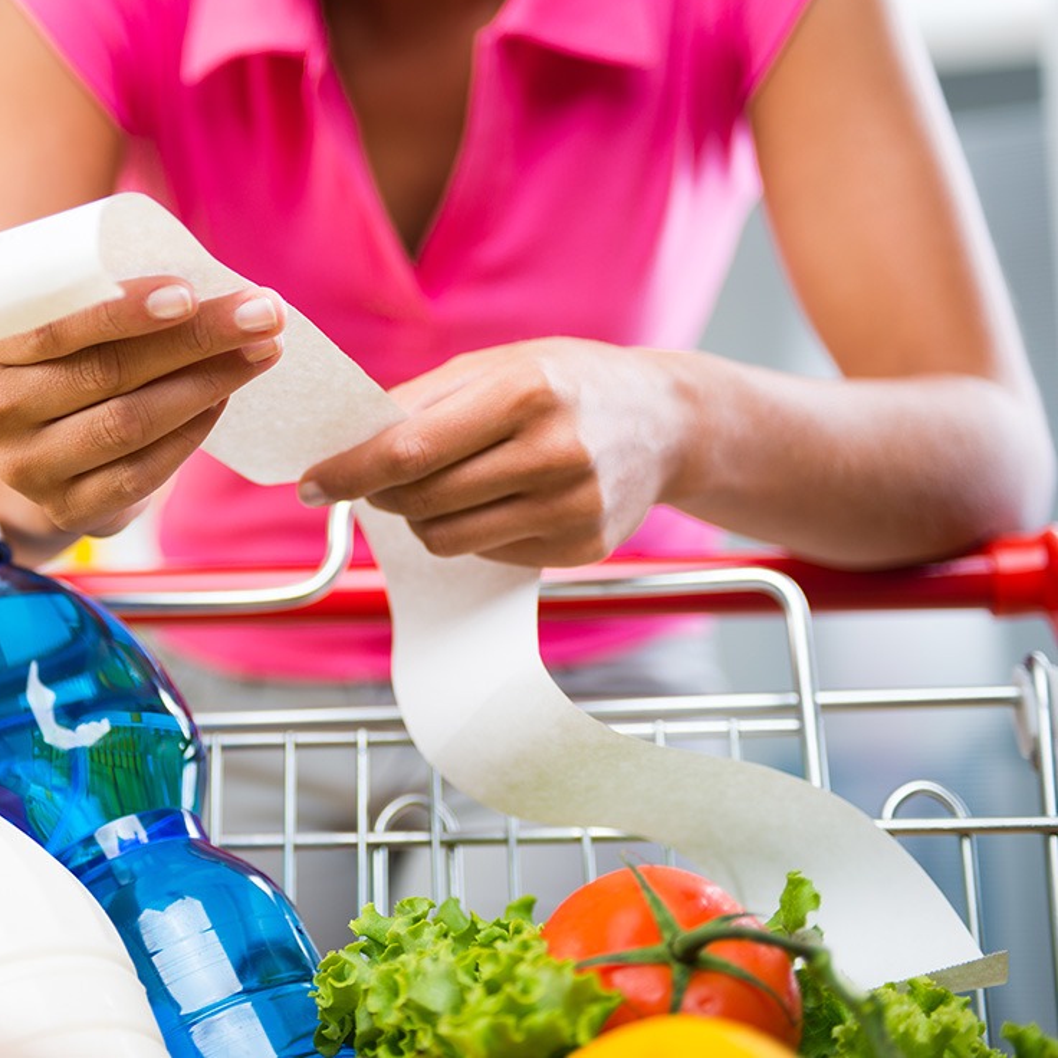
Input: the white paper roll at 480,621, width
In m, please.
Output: 0.067
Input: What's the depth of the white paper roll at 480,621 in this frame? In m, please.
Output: 0.829
